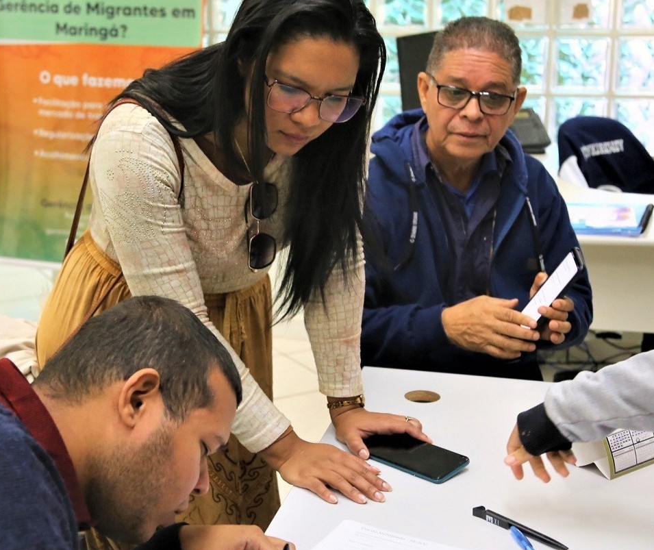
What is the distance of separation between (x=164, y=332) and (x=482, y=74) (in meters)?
1.19

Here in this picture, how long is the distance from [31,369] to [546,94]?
292cm

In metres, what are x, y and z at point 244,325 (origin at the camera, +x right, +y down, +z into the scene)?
(-0.16, 0.10, 1.75)

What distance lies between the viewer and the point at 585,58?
158 inches

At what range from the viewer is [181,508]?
1096mm

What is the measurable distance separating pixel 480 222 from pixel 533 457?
0.83m

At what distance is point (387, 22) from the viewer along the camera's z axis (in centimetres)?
418

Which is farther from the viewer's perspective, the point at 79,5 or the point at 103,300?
the point at 79,5

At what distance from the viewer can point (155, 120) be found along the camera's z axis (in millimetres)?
1453

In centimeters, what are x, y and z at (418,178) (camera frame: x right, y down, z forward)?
(21, -22, 210)

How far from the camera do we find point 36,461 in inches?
35.5

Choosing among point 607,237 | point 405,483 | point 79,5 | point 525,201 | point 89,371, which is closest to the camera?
point 89,371

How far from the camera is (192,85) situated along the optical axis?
1494mm

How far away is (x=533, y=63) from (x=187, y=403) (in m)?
3.34

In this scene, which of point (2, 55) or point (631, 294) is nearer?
point (631, 294)

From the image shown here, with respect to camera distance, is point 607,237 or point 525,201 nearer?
point 525,201

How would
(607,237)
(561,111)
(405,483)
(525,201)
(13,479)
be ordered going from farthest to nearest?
(561,111), (607,237), (525,201), (405,483), (13,479)

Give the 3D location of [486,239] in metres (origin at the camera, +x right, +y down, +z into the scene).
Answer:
(0.37, -0.08, 2.12)

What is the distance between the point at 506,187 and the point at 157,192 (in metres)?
0.97

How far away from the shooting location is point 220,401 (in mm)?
1095

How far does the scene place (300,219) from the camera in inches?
65.0

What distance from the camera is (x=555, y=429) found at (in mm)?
1367

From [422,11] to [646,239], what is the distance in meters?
1.80
